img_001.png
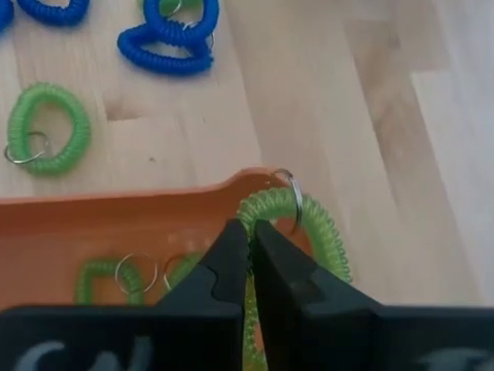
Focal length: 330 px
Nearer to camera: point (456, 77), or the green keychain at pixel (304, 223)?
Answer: The green keychain at pixel (304, 223).
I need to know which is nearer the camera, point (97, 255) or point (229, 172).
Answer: Point (97, 255).
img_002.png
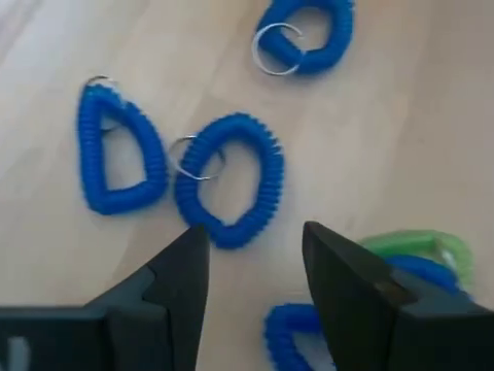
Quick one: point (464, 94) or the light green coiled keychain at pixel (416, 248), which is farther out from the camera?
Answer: Point (464, 94).
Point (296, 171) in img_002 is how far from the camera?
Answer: About 0.154m.
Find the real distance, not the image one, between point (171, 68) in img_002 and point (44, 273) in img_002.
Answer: About 0.107m.
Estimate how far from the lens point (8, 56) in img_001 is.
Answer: About 0.189m.
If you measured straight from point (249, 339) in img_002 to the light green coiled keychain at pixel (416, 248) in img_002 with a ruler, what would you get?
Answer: About 0.079m.
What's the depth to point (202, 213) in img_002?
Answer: About 0.135m.
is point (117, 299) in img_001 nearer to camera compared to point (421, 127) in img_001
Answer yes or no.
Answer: Yes.
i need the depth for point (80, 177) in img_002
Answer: About 0.131m.
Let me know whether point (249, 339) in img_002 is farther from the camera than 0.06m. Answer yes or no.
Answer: Yes.
